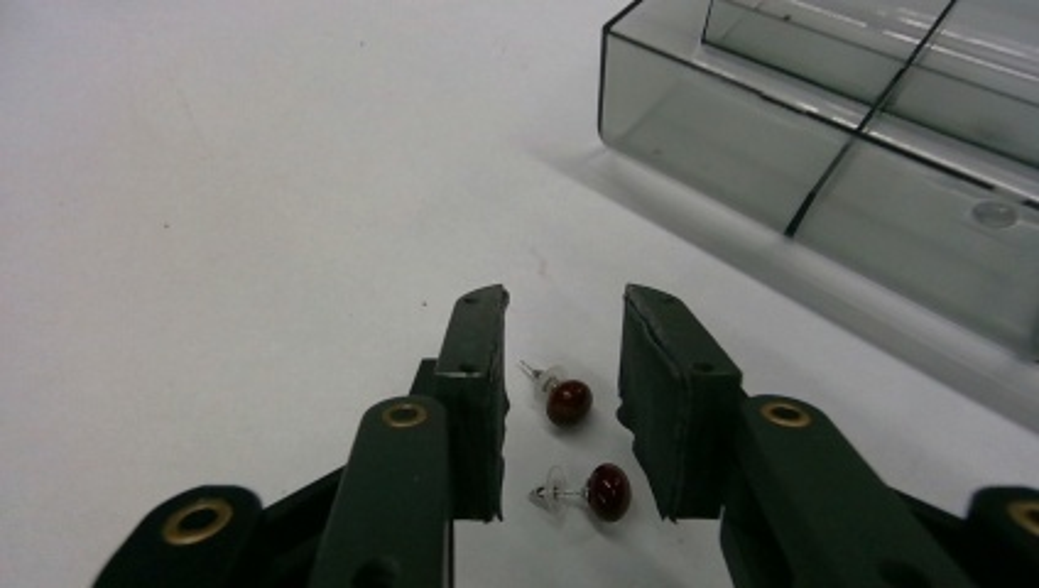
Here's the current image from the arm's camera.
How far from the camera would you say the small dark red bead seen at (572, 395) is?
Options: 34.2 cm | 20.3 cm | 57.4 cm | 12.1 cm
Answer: 12.1 cm
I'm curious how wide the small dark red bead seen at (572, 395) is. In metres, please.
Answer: 0.011 m
